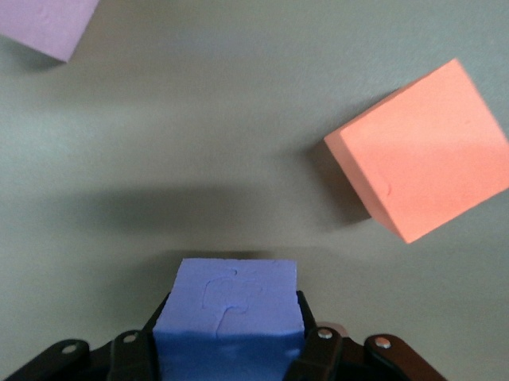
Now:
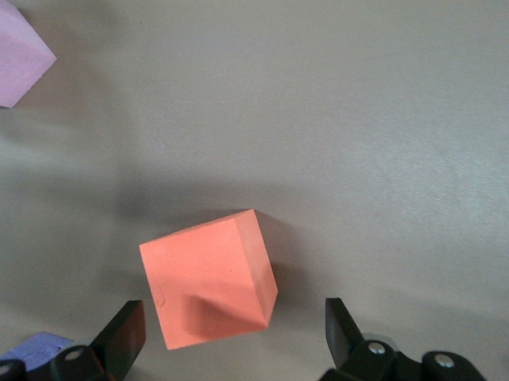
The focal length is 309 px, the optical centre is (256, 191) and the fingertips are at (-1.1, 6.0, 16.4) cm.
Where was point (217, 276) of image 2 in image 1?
[451, 135]
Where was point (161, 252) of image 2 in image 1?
[372, 131]
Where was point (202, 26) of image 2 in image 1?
out of view
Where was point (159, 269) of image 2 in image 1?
[374, 151]
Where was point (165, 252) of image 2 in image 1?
[376, 128]
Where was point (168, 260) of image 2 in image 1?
[382, 137]
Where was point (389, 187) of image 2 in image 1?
out of view
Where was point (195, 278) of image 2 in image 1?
[422, 146]
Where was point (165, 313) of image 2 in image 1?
[395, 202]
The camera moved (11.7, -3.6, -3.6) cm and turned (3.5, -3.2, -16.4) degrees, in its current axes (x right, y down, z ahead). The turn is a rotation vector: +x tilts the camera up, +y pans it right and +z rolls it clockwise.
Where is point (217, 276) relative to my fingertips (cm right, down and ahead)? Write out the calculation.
Match in image 1: (451, 135)
Lens distortion: small
Corrected for the turn = (451, 135) rotated by (-3.5, 3.2, 16.4) degrees = (481, 214)
Disparity in x = 481 - 217 = 264 px
Pixels from centre = 481 - 256 = 225 px
Depth = (focal length · move right - pixels from centre · move ahead) / disparity = (309 · 11.7 - 225 · (-3.6)) / 264 = (3615.3 - (-810)) / 264 = 4425.3 / 264 = 16.8 cm
Right of the camera = (x - centre x) · depth / focal length = (217 - 256) · 16.8 / 309 = -2.1 cm
Down from the camera = (y - centre y) · depth / focal length = (276 - 191) · 16.8 / 309 = 4.6 cm
From the fingertips = (right, down, depth) - fingertips = (-2.1, 4.6, 16.8) - (-1.1, 6.0, 16.4) = (-1.0, -1.4, 0.4) cm
Between the fingers? maybe
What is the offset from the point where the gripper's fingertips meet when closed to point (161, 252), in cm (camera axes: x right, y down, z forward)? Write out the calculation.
Match in image 1: (372, 131)
Lens distortion: small
Corrected for the turn = (372, 131) rotated by (-3.5, 3.2, 16.4) degrees = (401, 187)
Disparity in x = 401 - 161 = 240 px
Pixels from centre = 401 - 256 = 145 px
Depth = (focal length · move right - pixels from centre · move ahead) / disparity = (309 · 11.7 - 145 · (-3.6)) / 240 = (3615.3 - (-522)) / 240 = 4137.3 / 240 = 17.2 cm
Right of the camera = (x - centre x) · depth / focal length = (161 - 256) · 17.2 / 309 = -5.3 cm
Down from the camera = (y - centre y) · depth / focal length = (252 - 191) · 17.2 / 309 = 3.4 cm
From the fingertips = (right, down, depth) - fingertips = (-5.3, 3.4, 17.2) - (-1.1, 6.0, 16.4) = (-4.2, -2.6, 0.8) cm
Between the fingers? no
